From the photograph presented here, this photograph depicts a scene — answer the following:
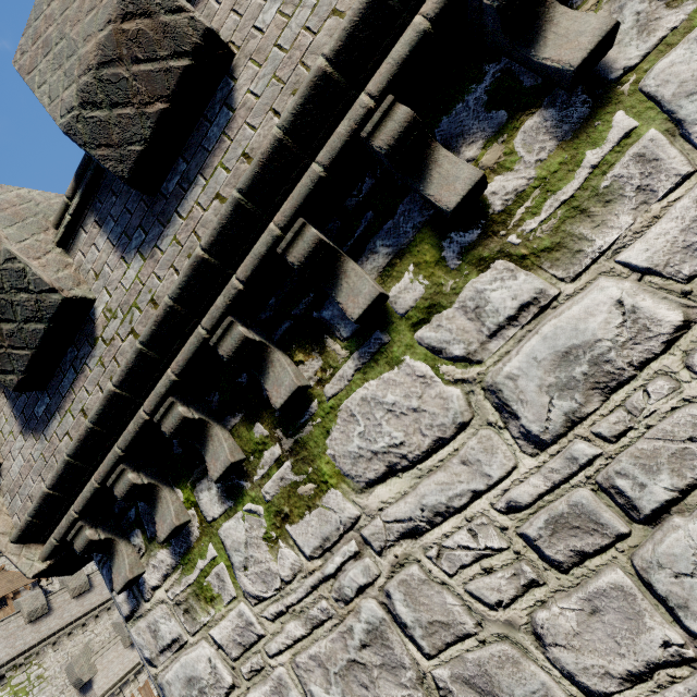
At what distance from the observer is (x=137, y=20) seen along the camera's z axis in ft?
8.41

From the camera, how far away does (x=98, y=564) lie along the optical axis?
425 cm

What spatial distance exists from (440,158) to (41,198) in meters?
4.64

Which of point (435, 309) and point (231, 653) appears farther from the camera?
point (231, 653)

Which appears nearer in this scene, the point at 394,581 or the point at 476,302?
the point at 476,302

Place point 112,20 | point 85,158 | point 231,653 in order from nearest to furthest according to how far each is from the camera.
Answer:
point 112,20
point 231,653
point 85,158

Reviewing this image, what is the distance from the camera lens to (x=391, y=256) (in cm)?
268

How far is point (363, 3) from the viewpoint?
2.23 meters

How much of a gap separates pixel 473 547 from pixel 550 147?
271 cm

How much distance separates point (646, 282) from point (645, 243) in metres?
0.23

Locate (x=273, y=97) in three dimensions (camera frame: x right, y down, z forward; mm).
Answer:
(-553, -1861, 2584)

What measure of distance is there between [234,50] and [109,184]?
1.75 metres

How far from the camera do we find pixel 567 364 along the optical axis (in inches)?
86.2

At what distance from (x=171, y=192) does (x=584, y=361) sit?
3.44 m

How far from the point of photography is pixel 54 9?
289 centimetres

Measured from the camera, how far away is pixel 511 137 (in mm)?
2338

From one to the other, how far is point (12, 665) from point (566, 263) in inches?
1617

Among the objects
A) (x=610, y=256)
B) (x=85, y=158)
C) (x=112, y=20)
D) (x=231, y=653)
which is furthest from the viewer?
(x=85, y=158)

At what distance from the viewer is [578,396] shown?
216cm

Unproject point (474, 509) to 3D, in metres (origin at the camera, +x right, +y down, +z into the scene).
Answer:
(0.87, 1.11, 2.41)

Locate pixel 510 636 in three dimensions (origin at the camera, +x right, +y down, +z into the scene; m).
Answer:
(1.07, 1.91, 2.31)

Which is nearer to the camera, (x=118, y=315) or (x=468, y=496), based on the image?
(x=468, y=496)

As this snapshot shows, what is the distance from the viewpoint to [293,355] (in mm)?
3053
